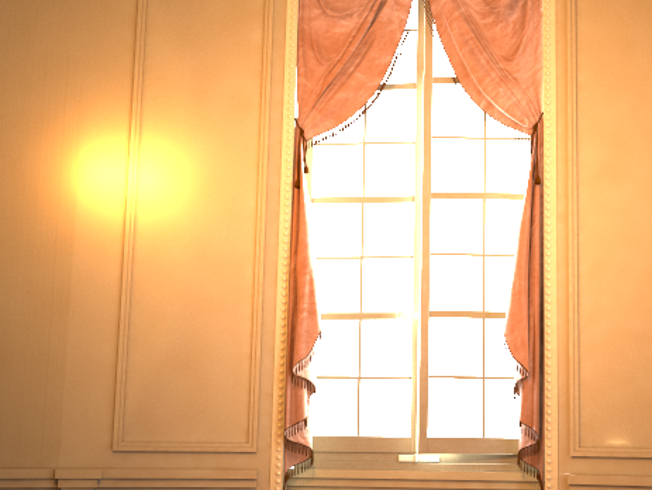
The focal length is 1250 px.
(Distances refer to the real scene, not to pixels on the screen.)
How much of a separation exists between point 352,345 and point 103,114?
174 cm

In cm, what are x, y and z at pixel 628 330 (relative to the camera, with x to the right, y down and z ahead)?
(145, 41, 590)

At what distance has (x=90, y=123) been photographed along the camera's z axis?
6.43 meters

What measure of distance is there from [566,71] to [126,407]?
2.76 m

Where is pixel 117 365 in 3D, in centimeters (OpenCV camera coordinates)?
(-102, 59, 629)

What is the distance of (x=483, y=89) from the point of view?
20.9 ft

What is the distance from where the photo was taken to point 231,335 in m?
6.40

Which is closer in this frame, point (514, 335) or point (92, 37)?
point (514, 335)

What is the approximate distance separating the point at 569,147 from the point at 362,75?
117 cm

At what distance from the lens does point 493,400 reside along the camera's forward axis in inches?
249

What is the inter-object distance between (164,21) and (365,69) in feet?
3.53

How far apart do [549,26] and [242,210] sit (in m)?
1.84

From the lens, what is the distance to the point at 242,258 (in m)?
6.46

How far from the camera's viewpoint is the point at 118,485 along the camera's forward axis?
6.21m

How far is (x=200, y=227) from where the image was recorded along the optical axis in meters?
6.46

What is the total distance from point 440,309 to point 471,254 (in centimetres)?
33

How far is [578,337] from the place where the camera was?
6.00m

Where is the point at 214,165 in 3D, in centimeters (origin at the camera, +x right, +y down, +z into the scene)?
(-57, -41, 652)

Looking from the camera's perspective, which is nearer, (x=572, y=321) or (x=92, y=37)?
(x=572, y=321)

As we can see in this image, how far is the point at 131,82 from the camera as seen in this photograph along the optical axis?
6.52 meters
